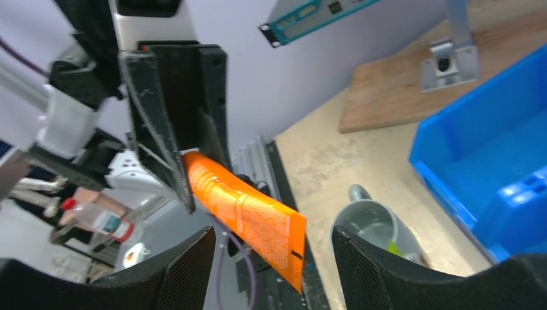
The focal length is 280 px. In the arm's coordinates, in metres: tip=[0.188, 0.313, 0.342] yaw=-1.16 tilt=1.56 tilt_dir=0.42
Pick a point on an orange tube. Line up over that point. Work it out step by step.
Orange tube: pixel (264, 222)
Spot straight below the gripper: (274, 227)
Error right in the picture ≈ -0.006 m
Error up in the picture ≈ 0.006 m
Picture right, in the arm's axes = (cos(yaw), sin(yaw)) = (cos(-1.16), sin(-1.16)) = (0.399, -0.917)
Picture up, in the arm's axes = (-sin(yaw), cos(yaw)) = (0.917, 0.399)
Move = error right * picture right + error up * picture up = -0.006 * (0.399, -0.917) + 0.006 * (0.917, 0.399) = (0.003, 0.008) m
New position = tip + move = (0.188, 0.313) + (0.003, 0.008) = (0.191, 0.321) m
Length of the move = sqrt(0.003^2 + 0.008^2) = 0.009 m
Lined up already (within 0.02 m)? 0.009 < 0.02, so yes
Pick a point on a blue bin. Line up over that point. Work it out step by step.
Blue bin: pixel (477, 158)
Spot straight below the gripper: (274, 227)
Error right in the picture ≈ 0.167 m
Error up in the picture ≈ 0.229 m
Picture right, in the arm's axes = (cos(yaw), sin(yaw)) = (cos(-1.16), sin(-1.16)) = (0.399, -0.917)
Picture up, in the arm's axes = (-sin(yaw), cos(yaw)) = (0.917, 0.399)
Move = error right * picture right + error up * picture up = 0.167 * (0.399, -0.917) + 0.229 * (0.917, 0.399) = (0.277, -0.062) m
New position = tip + move = (0.188, 0.313) + (0.277, -0.062) = (0.465, 0.251) m
Length of the move = sqrt(0.277^2 + (-0.062)^2) = 0.284 m
Lined up already (within 0.02 m)? 0.284 >= 0.02, so no
